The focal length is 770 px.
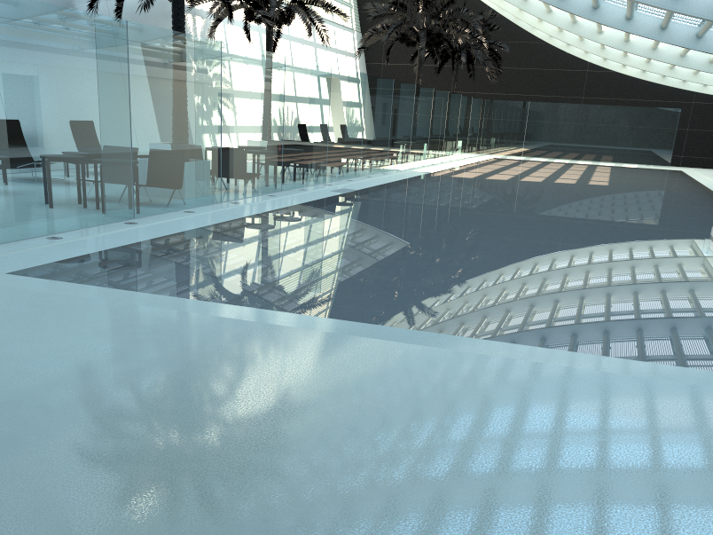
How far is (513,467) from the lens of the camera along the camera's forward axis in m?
3.82

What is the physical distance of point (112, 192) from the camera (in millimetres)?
11100

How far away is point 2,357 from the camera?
500cm

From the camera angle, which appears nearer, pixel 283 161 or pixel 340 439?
pixel 340 439

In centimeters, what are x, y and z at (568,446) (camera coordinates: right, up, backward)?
(115, -96, -413)

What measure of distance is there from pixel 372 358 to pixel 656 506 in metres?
2.42

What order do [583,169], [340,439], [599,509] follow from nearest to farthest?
[599,509] → [340,439] → [583,169]

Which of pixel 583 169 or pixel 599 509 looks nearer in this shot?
pixel 599 509

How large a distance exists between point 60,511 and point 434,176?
2261 cm

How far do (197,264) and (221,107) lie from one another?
5.99 m

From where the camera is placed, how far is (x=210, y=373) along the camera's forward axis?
4.96m

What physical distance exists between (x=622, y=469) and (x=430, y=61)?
41.5 meters

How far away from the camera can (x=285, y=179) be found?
56.3ft

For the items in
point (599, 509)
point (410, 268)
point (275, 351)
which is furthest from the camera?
point (410, 268)

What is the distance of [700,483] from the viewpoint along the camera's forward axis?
148 inches

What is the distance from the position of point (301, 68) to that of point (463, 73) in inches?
1074

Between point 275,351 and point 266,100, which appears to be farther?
point 266,100

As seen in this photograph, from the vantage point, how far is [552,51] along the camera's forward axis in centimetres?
4176

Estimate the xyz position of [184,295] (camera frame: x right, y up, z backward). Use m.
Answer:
(-1.61, -0.26, -7.24)

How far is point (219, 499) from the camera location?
3272mm

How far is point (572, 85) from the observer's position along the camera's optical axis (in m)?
41.7

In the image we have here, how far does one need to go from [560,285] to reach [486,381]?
4005 mm

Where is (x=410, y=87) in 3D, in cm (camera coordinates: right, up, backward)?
(171, 568, -2658)
